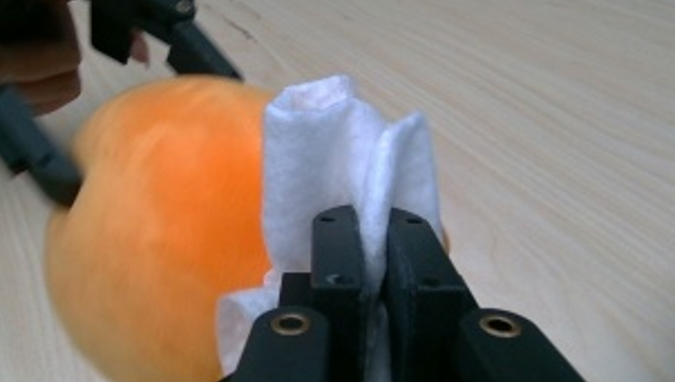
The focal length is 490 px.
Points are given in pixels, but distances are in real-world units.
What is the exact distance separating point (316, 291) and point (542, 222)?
20.4 centimetres

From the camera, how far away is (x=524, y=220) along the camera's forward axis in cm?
24.9

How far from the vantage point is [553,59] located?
35.7 cm

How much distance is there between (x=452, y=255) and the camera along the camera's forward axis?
0.23 m

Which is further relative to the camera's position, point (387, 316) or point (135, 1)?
point (135, 1)

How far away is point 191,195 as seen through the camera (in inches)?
4.32

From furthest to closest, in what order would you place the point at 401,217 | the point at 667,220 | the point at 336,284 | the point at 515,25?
the point at 515,25 → the point at 667,220 → the point at 401,217 → the point at 336,284

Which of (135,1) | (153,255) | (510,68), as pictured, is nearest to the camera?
(153,255)

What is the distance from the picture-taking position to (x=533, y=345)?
65 millimetres

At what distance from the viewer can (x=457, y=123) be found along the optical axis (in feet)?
1.01

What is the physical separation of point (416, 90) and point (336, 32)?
105 mm

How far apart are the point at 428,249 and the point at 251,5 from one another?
41.6 cm

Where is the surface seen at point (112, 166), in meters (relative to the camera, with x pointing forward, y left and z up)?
(0.133, 0.063, 0.007)

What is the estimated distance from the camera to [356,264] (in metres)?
0.08

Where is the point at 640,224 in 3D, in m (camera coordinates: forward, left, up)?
(0.244, -0.149, -0.017)

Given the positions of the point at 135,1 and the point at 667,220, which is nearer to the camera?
the point at 135,1

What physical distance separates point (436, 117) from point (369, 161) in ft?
0.73

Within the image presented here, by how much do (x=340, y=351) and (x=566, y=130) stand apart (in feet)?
0.89

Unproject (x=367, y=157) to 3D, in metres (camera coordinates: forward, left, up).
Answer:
(0.103, -0.006, 0.007)

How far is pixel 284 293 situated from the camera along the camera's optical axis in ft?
0.28

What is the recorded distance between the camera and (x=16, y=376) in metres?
0.20

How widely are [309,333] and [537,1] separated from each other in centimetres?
43.9

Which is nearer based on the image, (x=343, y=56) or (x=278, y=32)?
(x=343, y=56)
